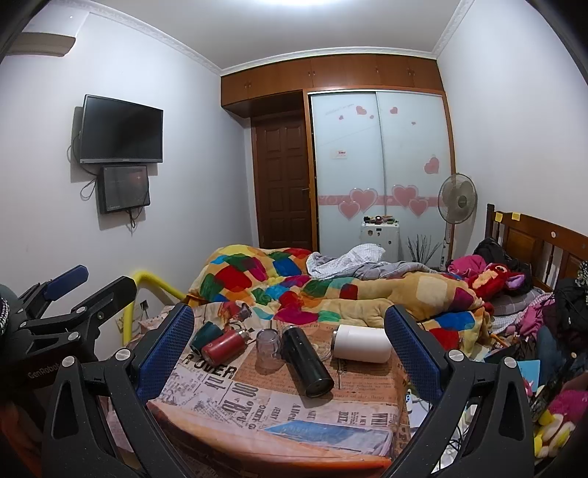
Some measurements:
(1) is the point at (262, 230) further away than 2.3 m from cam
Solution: Yes.
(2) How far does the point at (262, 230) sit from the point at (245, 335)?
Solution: My estimate is 2.754 m.
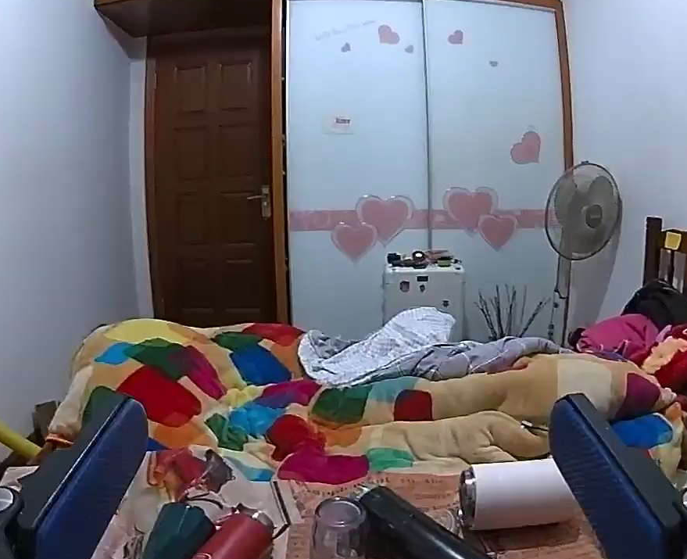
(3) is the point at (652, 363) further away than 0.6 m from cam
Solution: Yes.
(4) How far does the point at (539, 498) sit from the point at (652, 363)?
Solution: My estimate is 0.849 m.
